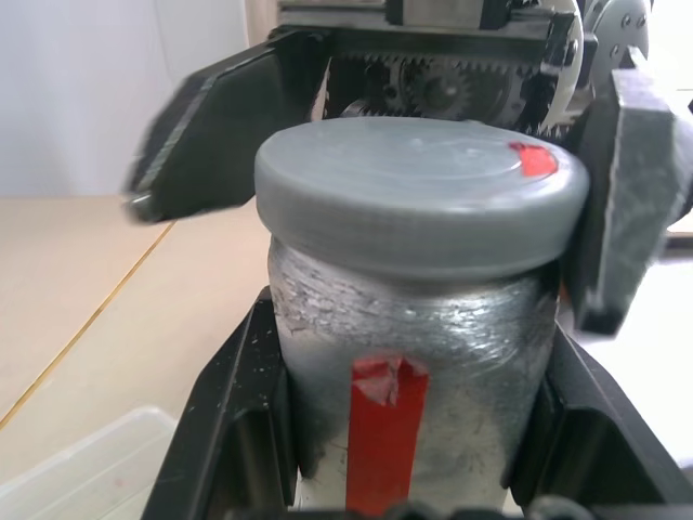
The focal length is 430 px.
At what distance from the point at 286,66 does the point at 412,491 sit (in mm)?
90

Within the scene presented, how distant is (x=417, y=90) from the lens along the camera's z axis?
10.5 cm

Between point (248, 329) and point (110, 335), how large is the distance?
1.091 ft

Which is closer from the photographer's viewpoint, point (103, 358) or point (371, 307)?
point (371, 307)

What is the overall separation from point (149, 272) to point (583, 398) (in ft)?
1.45

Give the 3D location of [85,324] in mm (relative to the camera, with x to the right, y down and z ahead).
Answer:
(-223, 54, 361)

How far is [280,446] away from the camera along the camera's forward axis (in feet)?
0.21

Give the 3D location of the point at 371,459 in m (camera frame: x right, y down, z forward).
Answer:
(0.004, 0.029, 0.061)

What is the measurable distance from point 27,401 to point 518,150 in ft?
1.15

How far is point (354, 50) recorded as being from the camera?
105mm

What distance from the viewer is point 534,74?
9.3 cm

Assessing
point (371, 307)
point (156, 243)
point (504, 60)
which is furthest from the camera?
point (156, 243)

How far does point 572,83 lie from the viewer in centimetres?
9.3

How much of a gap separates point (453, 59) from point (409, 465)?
0.280 ft

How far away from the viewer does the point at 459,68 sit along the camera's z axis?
0.10m

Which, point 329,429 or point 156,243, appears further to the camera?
point 156,243

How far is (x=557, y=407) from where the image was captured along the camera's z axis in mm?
60

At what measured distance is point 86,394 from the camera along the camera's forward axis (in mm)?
292

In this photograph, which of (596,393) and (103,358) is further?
(103,358)

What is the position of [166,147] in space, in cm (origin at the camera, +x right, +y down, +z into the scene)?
(-2.7, -1.7, 6.4)

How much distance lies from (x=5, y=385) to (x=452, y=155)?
1.202 feet

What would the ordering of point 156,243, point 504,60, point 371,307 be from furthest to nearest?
point 156,243 → point 504,60 → point 371,307

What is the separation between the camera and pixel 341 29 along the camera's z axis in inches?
4.03
